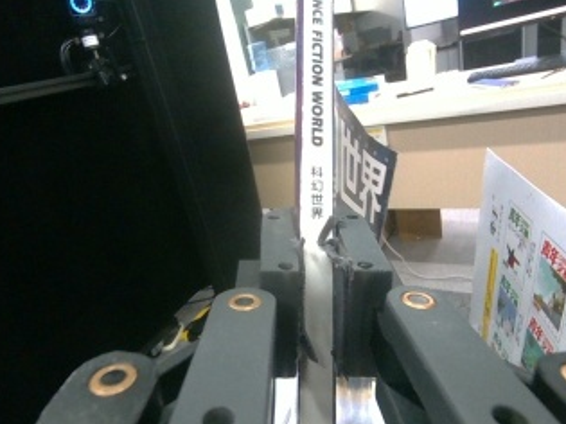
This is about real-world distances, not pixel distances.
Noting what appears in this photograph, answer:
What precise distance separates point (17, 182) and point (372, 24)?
450.0 cm

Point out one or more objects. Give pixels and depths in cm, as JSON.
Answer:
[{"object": "white-backed magazine", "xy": [561, 273], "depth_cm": 14.3}]

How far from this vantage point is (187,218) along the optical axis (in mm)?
1540

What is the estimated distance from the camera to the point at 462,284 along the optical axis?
5.111ft

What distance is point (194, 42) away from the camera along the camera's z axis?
120.3 centimetres

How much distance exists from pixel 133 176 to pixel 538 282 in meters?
1.32

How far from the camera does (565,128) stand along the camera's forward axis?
3.873ft

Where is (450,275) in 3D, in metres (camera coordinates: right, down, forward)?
(0.693, 0.265, 1.633)

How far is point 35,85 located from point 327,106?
3.898ft

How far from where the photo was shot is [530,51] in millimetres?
1588

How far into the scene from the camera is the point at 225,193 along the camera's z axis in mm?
1403

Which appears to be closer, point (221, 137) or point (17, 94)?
point (17, 94)

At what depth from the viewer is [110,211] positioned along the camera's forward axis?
1258 mm

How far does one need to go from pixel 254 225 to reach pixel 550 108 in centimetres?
100.5

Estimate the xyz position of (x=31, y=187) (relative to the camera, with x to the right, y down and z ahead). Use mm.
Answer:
(-692, -67, 1054)

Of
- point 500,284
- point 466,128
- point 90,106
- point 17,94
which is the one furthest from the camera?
point 466,128

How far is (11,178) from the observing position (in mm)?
1011

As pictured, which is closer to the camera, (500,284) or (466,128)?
(500,284)
